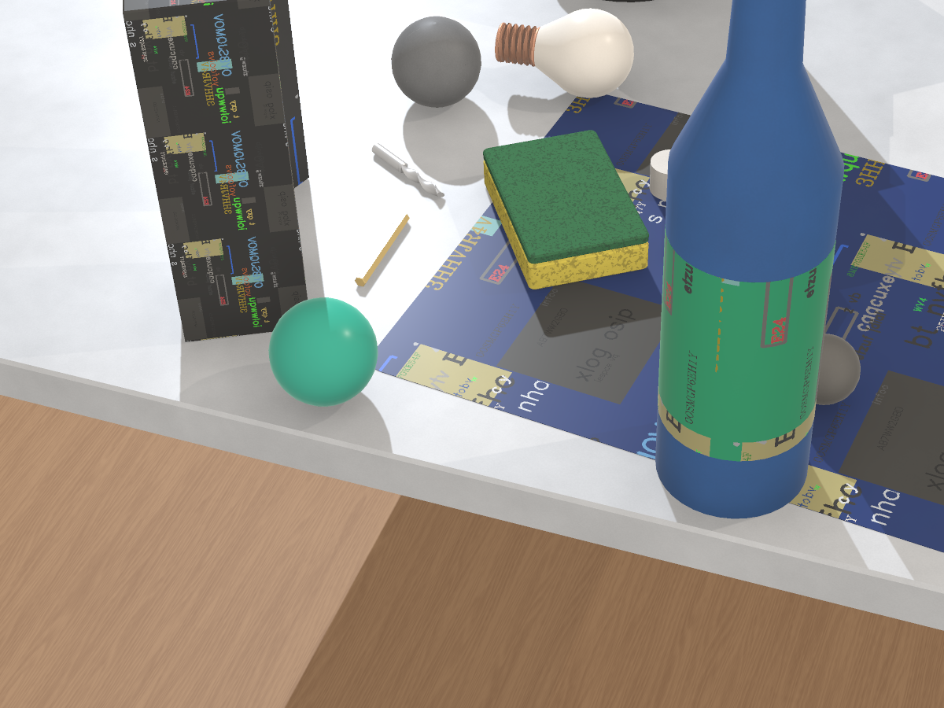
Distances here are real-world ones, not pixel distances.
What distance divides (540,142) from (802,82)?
344 millimetres

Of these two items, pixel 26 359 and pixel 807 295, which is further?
pixel 26 359

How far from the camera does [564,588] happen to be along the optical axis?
195.3 centimetres

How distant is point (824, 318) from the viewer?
32.83 inches

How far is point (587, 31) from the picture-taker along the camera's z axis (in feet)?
3.698

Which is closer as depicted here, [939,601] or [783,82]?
[783,82]

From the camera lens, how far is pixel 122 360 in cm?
99.6

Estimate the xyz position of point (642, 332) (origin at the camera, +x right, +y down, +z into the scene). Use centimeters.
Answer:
(9.3, -1.2, 99.7)

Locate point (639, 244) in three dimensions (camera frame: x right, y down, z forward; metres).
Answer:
(0.093, -0.061, 1.021)

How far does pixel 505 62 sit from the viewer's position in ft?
3.937

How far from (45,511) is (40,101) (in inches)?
37.93

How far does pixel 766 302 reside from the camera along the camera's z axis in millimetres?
800

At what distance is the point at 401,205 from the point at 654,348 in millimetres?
194

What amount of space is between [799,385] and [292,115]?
37.8 cm

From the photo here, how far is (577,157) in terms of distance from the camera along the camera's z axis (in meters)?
1.075

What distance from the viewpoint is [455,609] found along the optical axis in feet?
6.353

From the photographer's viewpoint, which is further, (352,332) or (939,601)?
(352,332)

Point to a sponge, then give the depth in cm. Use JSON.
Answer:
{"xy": [565, 209], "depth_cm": 103.9}
